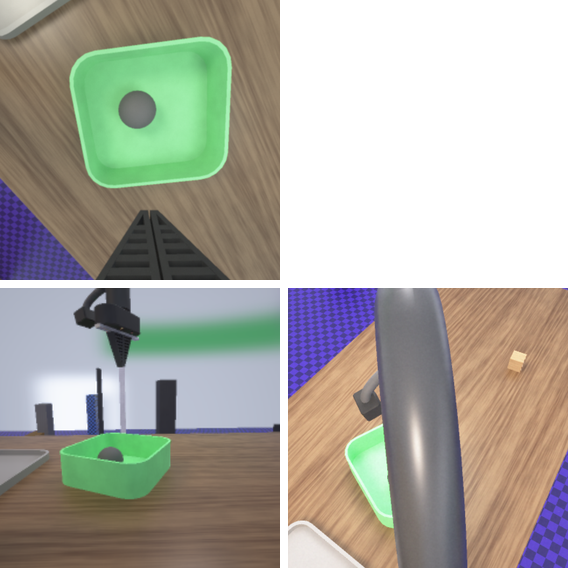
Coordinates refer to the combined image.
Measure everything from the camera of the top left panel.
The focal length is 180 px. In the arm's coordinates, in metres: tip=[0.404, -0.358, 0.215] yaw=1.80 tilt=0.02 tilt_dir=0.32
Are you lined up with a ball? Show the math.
Ball: pixel (136, 109)
Spot straight below the gripper: (134, 129)
Gap right in the picture: about 0.002 m
Gap up in the picture: about 0.041 m
Picture right, in the arm's axes = (cos(yaw), sin(yaw)) = (cos(1.80), sin(1.80)) = (-0.227, 0.974)
Picture up, in the arm's axes = (-sin(yaw), cos(yaw)) = (-0.974, -0.227)
Move = gap right * picture right + gap up * picture up = 0.002 * (-0.227, 0.974) + 0.041 * (-0.974, -0.227) = (-0.040, -0.007) m
Target = tip + move = (0.404, -0.358) + (-0.040, -0.007) = (0.364, -0.365) m
Length of the move = sqrt((-0.040)^2 + (-0.007)^2) = 0.041 m
Lined up (within 0.02 m)? 0.041 >= 0.02, so no
